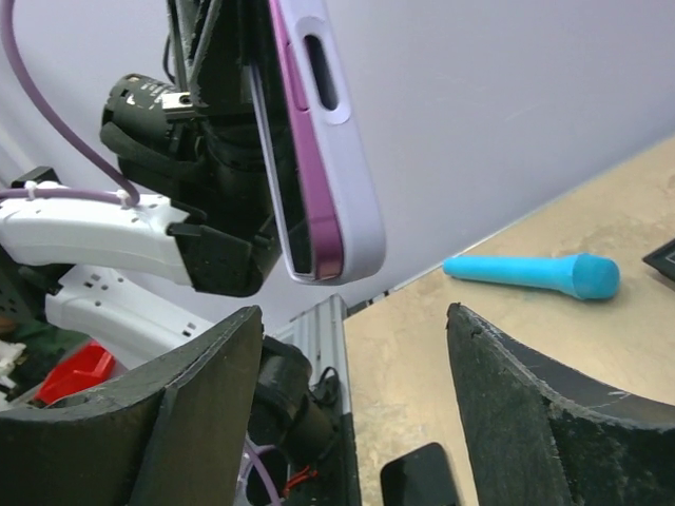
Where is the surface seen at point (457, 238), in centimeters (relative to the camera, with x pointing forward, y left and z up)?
(73.6, -19.4, 2.3)

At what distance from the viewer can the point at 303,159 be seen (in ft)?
0.35

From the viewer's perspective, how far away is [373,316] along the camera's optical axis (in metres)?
0.68

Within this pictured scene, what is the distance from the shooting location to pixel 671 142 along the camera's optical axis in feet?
1.97

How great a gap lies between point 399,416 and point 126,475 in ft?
1.56

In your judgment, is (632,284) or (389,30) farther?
(389,30)

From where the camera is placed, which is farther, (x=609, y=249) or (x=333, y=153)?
(x=609, y=249)

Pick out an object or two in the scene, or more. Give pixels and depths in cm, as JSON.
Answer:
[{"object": "blue marker", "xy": [533, 272], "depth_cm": 51.2}, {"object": "cased phone", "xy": [316, 137], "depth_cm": 10.7}]

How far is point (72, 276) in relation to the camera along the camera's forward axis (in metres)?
0.43

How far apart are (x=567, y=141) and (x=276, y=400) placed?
0.56 metres

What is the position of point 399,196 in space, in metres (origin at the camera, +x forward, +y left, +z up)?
(0.701, -0.095, 0.086)

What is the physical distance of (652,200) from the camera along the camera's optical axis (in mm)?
537

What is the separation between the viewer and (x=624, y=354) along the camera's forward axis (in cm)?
40.5

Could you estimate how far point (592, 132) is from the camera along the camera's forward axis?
667 millimetres

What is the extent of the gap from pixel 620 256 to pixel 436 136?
29.6 centimetres

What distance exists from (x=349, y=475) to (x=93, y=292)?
0.31 metres

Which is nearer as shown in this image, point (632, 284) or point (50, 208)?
point (50, 208)

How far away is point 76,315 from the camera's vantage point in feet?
1.40
